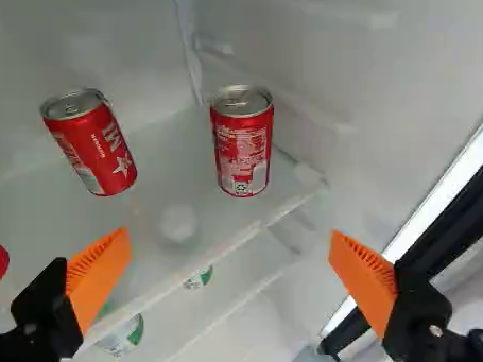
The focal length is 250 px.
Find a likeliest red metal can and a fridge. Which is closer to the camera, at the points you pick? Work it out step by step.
Likeliest red metal can: pixel (242, 109), depth ≈ 20.9 cm
Fridge: pixel (389, 29), depth ≈ 16.7 cm
Comparison: 16.7 < 20.9
Closer: fridge
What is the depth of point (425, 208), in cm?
21.7
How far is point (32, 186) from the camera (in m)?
0.305
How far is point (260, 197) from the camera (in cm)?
27.5
